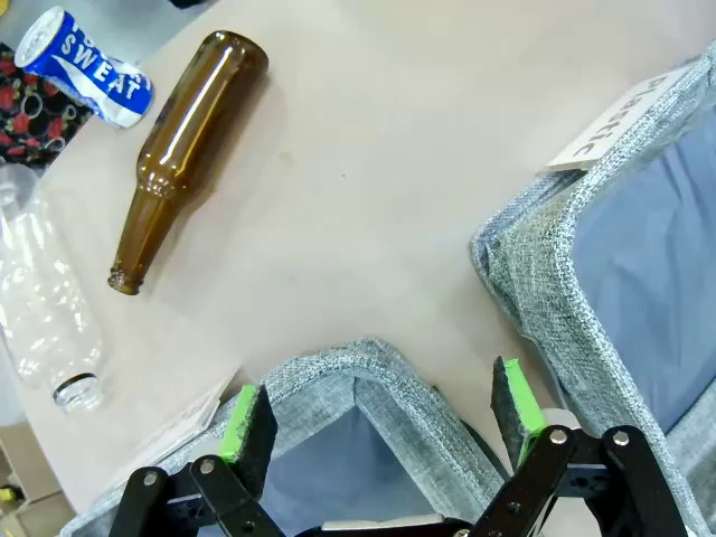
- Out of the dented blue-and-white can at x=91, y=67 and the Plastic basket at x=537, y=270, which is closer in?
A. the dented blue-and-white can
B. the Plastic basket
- B
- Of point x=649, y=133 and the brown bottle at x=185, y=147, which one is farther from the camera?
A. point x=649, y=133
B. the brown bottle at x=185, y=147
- B
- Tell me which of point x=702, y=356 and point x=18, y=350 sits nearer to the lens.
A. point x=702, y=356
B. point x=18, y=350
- A
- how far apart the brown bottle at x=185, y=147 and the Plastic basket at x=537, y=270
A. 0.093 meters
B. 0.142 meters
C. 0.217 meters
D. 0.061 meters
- C
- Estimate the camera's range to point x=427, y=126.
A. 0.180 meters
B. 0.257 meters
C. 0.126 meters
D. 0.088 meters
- B
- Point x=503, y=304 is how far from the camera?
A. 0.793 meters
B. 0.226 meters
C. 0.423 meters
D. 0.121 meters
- B
